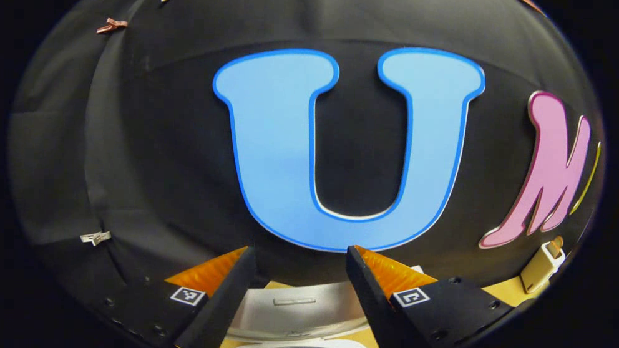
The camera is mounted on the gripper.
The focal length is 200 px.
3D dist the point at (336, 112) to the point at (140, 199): 52.3 cm.
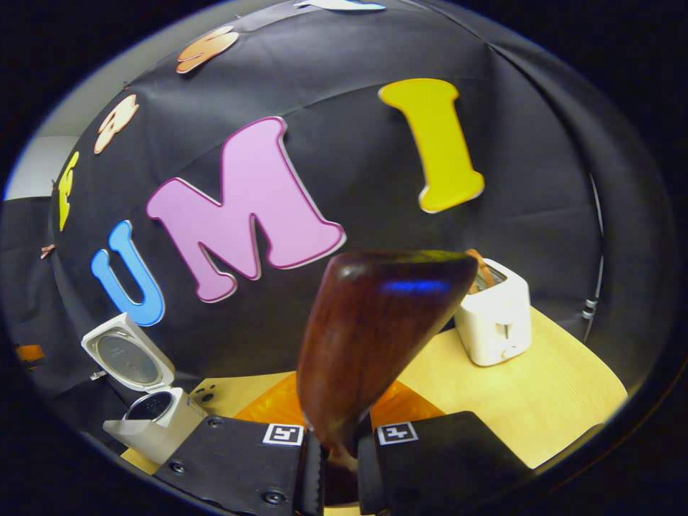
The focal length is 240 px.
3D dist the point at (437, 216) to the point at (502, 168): 20.4 cm.
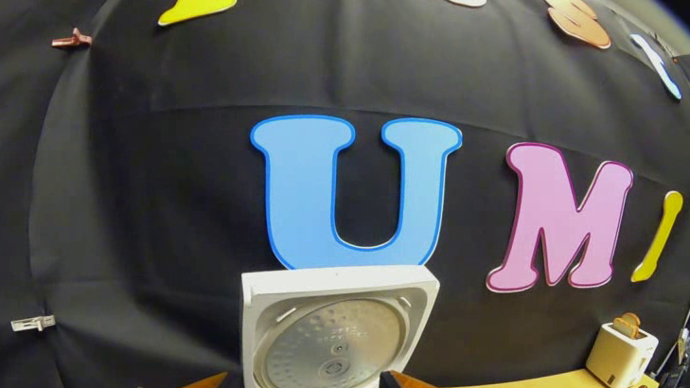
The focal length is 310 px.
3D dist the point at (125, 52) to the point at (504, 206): 81.7 cm.
